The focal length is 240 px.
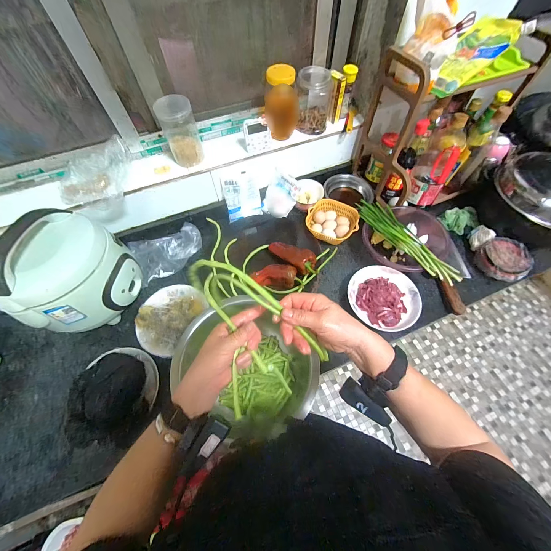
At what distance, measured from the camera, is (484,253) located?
0.680 metres

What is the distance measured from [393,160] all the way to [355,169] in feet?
0.557

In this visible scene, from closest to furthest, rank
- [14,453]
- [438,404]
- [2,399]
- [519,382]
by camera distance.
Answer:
1. [438,404]
2. [14,453]
3. [2,399]
4. [519,382]

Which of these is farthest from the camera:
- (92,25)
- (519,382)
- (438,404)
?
(519,382)

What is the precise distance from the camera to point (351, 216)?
2.501 feet

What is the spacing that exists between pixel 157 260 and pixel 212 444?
0.536 m

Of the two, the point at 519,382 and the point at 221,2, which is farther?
the point at 519,382

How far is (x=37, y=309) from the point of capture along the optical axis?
0.482 m

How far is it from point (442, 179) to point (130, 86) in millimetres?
833

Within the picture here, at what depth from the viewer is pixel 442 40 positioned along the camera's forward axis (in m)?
0.524

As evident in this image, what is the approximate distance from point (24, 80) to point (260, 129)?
1.867 ft

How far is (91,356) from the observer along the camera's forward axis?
62.6 cm

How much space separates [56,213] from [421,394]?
2.502 feet

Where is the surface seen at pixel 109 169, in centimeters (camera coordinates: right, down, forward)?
(-40.2, -25.5, 58.6)

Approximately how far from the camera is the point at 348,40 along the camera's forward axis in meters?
0.677

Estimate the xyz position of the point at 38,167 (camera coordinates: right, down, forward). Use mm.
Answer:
(-604, -276, 619)

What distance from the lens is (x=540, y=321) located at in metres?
1.373

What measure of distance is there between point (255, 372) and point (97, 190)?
1.900ft

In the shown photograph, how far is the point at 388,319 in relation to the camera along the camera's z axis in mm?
618

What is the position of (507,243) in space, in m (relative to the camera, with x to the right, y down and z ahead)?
(0.661, -0.091, 0.691)

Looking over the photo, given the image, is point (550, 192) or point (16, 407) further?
point (550, 192)

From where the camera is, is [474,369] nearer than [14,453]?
No

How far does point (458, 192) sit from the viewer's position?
0.805 metres
